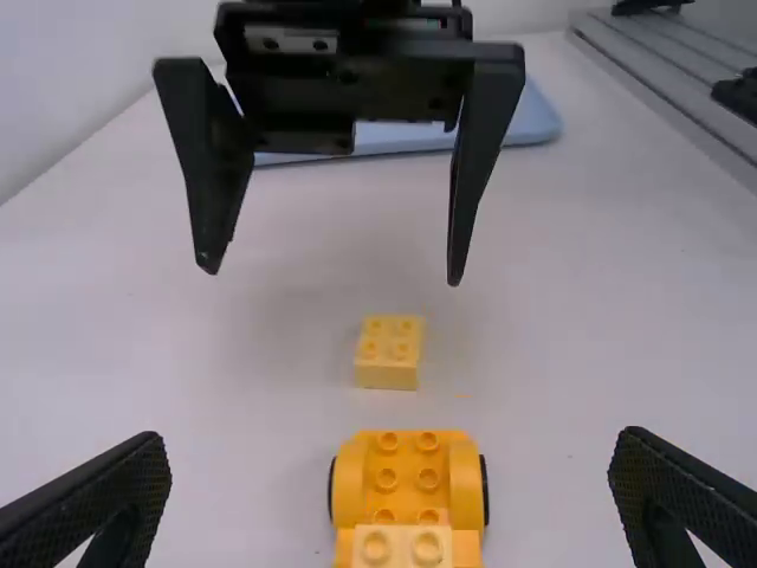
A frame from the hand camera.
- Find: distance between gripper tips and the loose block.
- My estimate: 13.9 cm.
